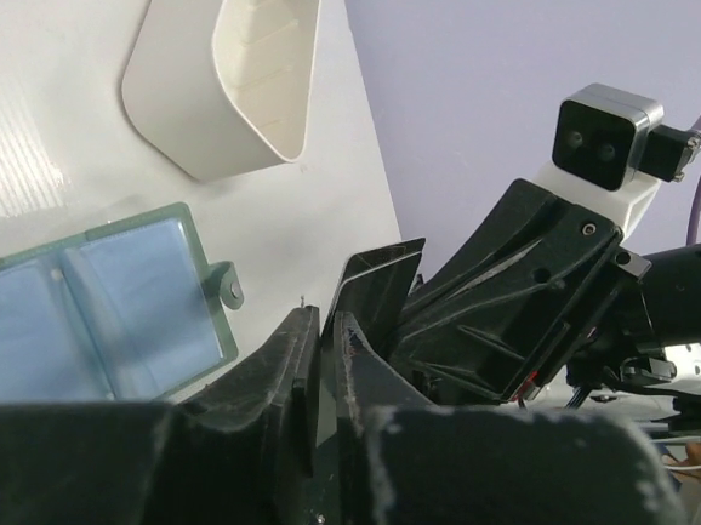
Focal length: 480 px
Prompt: Please determine how far apart the point at x=564, y=44 and the point at x=395, y=197 are. Give it in inches. Digits only.
Response: 12.8

Prompt: Looking at this photo, what's the depth of the point at x=395, y=197, in inches? Digits only.
Response: 31.5

Prompt: Tell me how far into the scene the point at x=535, y=34 sits, measured from the camera. Give it in inches. Digits only.
Response: 26.3

Prompt: How far away from the viewer does the point at x=387, y=264 sit, in inches? Digits only.
Response: 6.3

Prompt: Along the viewing direction, how far away is the point at x=221, y=146, in inches? Digits only.
Response: 11.7

Prompt: I need to know which is nearer the camera, the point at x=564, y=44 or the point at x=425, y=195.
Response: point at x=564, y=44

Prompt: How far does the point at x=414, y=10 lie from the point of view of this shot, in inches? Digits only.
Response: 27.9

